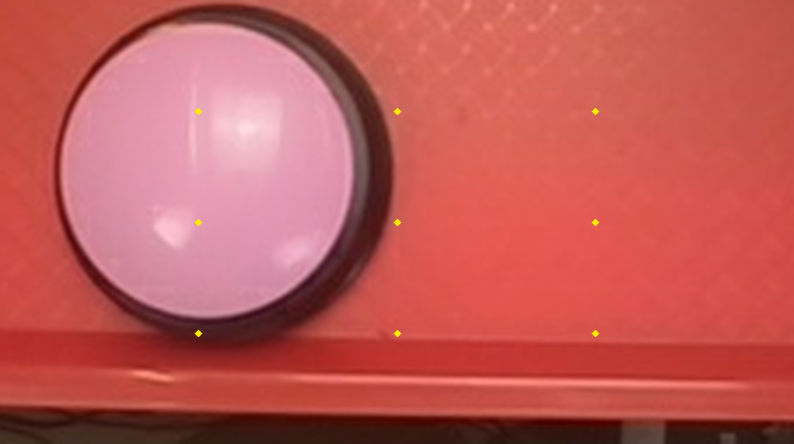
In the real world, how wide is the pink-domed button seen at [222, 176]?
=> 79 mm
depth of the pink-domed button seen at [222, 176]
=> 274 mm
